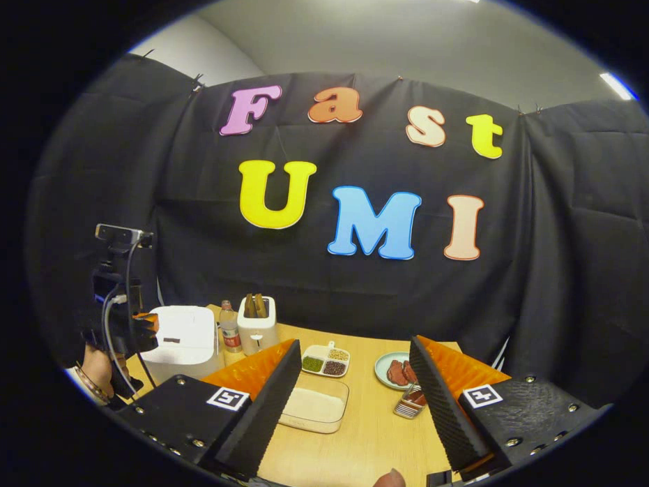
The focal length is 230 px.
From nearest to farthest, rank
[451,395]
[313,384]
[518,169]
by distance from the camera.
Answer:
[451,395]
[313,384]
[518,169]

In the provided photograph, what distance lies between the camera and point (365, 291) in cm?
88.8

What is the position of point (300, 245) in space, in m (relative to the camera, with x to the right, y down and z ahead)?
(-0.098, 0.008, 0.892)

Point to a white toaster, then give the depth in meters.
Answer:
[256,327], 0.599 meters

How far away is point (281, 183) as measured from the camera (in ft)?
2.83

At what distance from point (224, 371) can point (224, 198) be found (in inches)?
36.61

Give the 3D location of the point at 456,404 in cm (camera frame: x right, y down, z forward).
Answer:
(4.9, 7.3, 5.5)

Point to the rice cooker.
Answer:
[185,341]

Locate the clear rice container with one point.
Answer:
[314,405]

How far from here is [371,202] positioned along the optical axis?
84.3 centimetres

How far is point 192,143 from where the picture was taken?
0.86 metres

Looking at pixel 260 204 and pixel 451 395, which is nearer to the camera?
pixel 451 395

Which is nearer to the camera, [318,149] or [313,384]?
[313,384]

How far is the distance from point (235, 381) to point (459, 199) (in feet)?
3.22

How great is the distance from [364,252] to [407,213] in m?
0.24

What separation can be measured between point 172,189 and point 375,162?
37.97 inches

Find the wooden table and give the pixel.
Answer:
(367, 439)

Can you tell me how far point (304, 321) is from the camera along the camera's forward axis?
36.65 inches

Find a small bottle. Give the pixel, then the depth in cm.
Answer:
(228, 328), 61.3 cm

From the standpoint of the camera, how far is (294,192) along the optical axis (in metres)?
0.86

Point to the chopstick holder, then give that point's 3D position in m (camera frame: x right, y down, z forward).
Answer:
(410, 404), at (0.183, 0.428, 0.366)

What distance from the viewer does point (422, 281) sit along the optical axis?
0.85 metres

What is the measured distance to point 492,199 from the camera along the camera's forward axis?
781 mm
